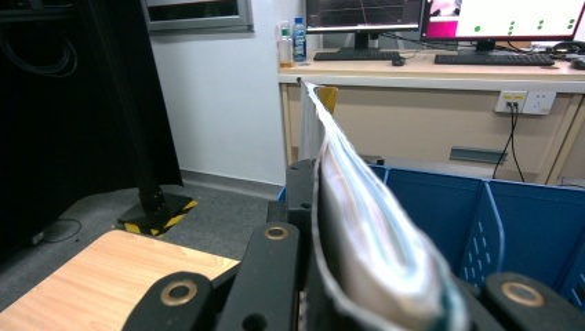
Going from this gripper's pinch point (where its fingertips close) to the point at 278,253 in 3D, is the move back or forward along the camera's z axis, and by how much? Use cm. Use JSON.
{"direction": "back", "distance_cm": 4.6}

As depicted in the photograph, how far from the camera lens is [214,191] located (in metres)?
1.876

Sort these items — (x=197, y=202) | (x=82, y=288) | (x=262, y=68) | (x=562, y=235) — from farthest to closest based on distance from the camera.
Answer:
(x=197, y=202) > (x=262, y=68) > (x=82, y=288) > (x=562, y=235)

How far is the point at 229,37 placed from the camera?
1418 mm

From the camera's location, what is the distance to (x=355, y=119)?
1.415 meters

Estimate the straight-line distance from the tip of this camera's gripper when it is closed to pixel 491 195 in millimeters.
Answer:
197

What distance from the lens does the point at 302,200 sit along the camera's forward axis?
8.9cm

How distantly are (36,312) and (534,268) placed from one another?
2.266 ft

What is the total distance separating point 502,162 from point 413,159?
360mm

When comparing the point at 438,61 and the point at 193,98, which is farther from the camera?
the point at 193,98

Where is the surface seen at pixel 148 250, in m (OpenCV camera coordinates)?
(-0.286, 0.170, 0.597)

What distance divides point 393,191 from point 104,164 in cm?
175.2

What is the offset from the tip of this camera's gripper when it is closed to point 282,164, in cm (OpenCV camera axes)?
(-6.0, -1.0, 156.2)

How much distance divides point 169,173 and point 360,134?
1061 millimetres

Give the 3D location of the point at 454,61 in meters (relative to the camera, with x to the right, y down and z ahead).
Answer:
(0.732, -0.467, 1.335)

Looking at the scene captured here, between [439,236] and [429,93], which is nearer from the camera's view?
[439,236]

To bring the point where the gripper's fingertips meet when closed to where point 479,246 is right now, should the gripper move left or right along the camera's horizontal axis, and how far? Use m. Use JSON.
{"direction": "right", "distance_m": 0.148}

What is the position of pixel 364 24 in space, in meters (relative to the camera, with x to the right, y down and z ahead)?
(0.385, -0.742, 1.565)

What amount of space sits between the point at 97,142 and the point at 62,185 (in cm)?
26.3

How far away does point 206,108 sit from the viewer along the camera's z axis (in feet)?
5.439

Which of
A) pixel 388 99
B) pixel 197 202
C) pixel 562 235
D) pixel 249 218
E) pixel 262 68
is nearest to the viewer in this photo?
pixel 562 235

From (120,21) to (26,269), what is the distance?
121.8cm

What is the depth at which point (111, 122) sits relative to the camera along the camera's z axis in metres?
1.522

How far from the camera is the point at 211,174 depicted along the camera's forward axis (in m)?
1.883

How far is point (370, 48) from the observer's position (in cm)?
167.1

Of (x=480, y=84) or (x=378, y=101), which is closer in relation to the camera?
(x=480, y=84)

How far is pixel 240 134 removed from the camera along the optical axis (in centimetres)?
166.7
